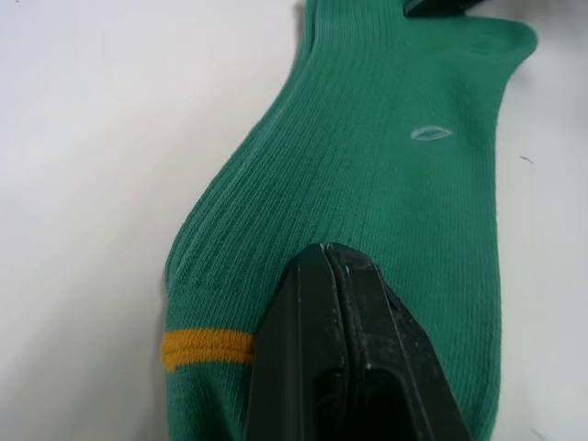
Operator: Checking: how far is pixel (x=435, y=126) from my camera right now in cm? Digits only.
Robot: 13.2
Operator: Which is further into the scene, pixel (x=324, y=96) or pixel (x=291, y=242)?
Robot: pixel (x=324, y=96)
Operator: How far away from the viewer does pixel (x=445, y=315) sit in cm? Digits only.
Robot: 9.2
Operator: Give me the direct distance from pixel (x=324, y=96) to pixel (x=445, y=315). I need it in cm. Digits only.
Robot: 8.4
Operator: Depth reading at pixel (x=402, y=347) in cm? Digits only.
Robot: 6.0
